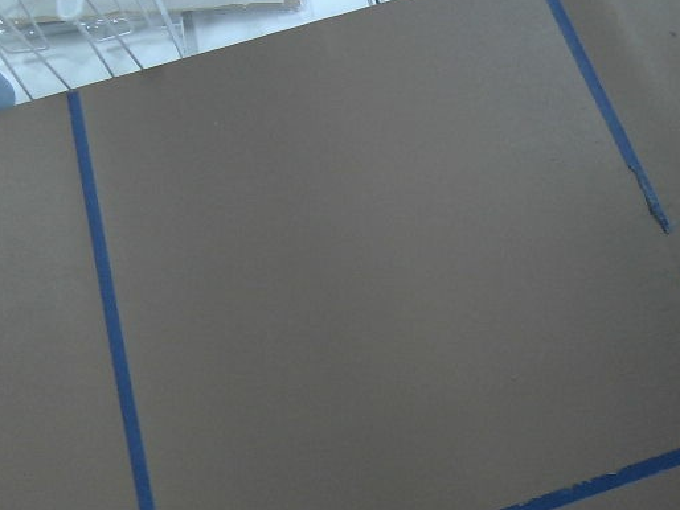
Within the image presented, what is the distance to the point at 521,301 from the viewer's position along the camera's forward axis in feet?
1.442

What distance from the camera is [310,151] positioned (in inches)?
18.87

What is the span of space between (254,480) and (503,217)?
25.6cm

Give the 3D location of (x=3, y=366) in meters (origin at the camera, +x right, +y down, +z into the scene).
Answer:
(-0.239, 0.079, 0.443)

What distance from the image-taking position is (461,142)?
0.476 meters

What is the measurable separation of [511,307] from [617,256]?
0.088m

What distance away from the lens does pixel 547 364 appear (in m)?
0.427

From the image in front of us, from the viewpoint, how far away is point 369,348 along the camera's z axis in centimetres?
43.5

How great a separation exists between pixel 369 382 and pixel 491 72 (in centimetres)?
26.5

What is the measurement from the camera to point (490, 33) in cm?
50.1

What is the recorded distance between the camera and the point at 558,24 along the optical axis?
501 millimetres

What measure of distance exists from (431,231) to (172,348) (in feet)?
0.675

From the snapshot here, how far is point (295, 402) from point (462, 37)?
0.319 meters

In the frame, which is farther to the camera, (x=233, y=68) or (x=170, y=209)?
(x=233, y=68)

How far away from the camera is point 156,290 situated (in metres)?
0.454

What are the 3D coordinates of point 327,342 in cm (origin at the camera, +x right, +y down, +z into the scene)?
(-0.9, 6.2, 43.8)

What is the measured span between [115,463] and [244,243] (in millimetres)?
173

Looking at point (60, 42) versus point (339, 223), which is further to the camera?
point (60, 42)

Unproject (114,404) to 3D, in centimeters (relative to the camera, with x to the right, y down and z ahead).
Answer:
(-15.6, 10.4, 43.3)

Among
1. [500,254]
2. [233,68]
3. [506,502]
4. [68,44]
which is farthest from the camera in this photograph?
[68,44]

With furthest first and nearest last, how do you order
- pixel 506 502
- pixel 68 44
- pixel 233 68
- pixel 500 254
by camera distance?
pixel 68 44 → pixel 233 68 → pixel 500 254 → pixel 506 502

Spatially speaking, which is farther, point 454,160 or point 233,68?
point 233,68

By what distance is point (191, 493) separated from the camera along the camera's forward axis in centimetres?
41.5
